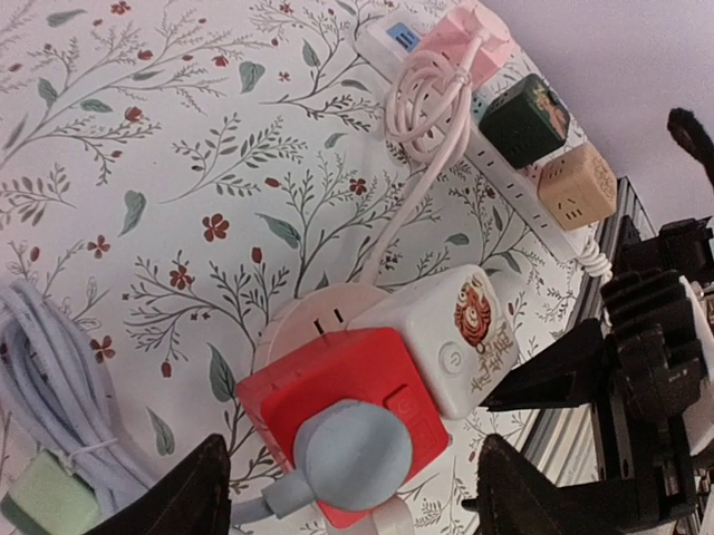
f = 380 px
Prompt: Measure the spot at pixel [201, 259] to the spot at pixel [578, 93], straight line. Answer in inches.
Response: 24.4 in

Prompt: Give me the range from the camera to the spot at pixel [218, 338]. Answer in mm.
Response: 194 mm

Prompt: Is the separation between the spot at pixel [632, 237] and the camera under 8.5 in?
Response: no

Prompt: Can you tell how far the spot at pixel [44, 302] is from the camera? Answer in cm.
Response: 12.9 cm

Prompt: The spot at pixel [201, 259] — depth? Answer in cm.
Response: 20.0 cm

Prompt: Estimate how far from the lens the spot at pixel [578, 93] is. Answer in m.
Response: 0.512 m

